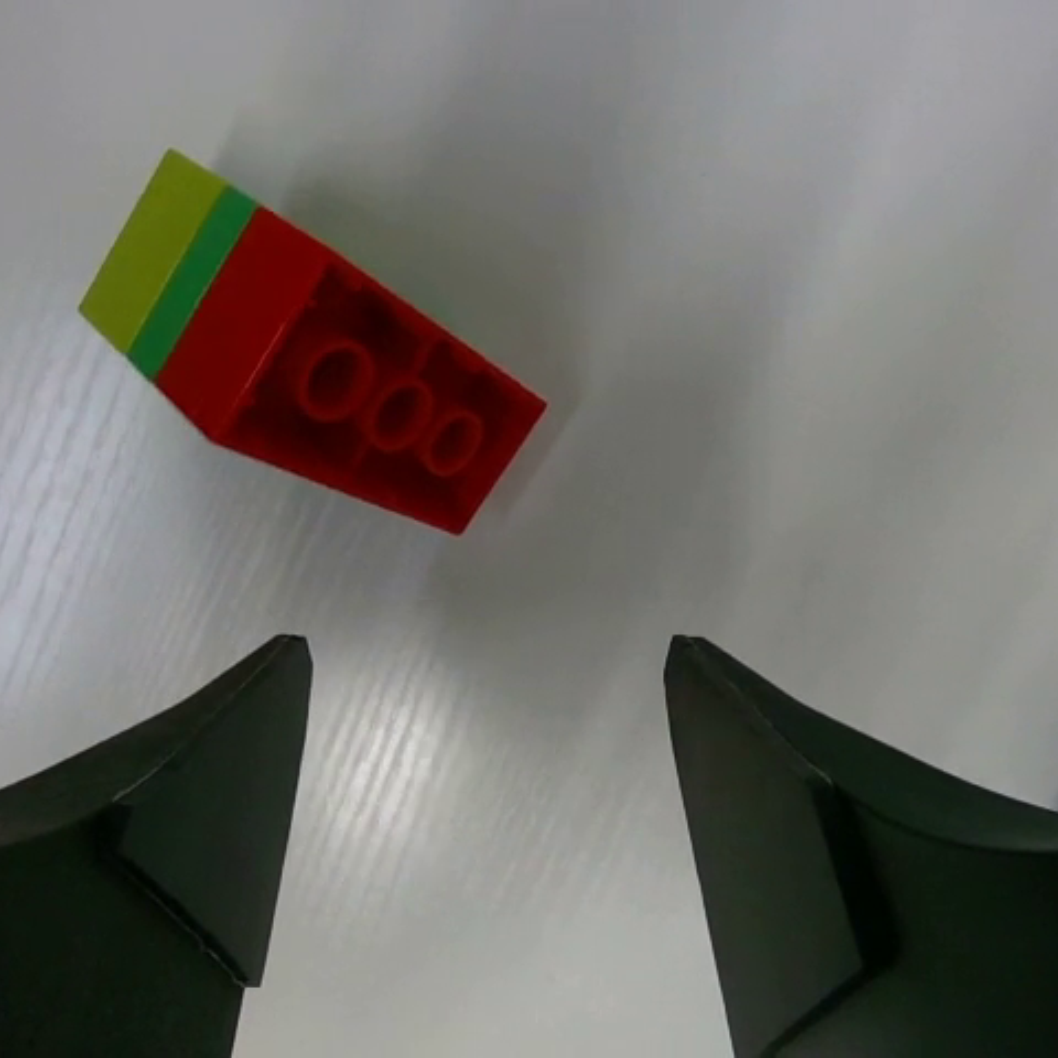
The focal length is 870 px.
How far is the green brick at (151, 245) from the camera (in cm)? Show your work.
Actual span ≈ 3.0 cm
Endpoints: (101, 331), (198, 166)
Span in the image = sqrt((198 - 101)^2 + (331 - 166)^2) = 191 px
Depth = focal length * actual span / span in the image = 870 * 3.0 / 191 = 13.7 cm
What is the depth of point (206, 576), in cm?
18.8
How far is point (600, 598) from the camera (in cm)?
19.2
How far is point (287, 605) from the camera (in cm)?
19.0
